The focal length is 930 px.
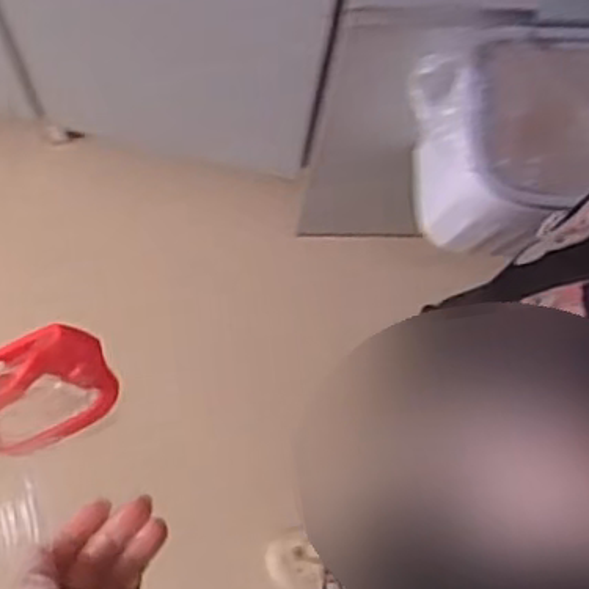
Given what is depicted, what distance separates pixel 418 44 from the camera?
847mm

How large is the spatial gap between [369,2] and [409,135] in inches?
10.28

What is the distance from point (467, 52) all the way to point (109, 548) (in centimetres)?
54.5

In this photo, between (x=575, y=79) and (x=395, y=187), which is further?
(x=395, y=187)

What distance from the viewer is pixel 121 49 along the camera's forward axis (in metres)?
1.084

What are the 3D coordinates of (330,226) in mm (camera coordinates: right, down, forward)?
(51, -97, 1342)

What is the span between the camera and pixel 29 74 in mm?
1170

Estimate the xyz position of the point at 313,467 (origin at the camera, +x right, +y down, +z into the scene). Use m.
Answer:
(0.029, 0.271, 1.463)

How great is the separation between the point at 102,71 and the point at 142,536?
829 millimetres

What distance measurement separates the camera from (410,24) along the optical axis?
0.826m

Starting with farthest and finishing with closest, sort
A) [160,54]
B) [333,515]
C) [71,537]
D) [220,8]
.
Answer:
[333,515] > [160,54] > [220,8] > [71,537]

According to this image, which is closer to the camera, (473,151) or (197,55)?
(473,151)

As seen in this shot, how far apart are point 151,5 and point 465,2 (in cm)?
36.2

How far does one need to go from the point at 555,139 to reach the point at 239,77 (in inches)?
16.13

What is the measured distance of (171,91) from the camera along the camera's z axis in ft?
3.783

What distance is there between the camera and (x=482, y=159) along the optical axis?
0.786m

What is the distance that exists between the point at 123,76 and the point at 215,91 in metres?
0.116

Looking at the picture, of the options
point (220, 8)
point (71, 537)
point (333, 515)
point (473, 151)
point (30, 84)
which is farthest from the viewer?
point (333, 515)

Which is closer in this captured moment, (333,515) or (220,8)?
(220,8)

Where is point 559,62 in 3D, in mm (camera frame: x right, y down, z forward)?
(231, -203, 830)

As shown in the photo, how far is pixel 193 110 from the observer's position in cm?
118.7

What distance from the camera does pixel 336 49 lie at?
841mm

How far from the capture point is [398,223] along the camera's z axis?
1312mm
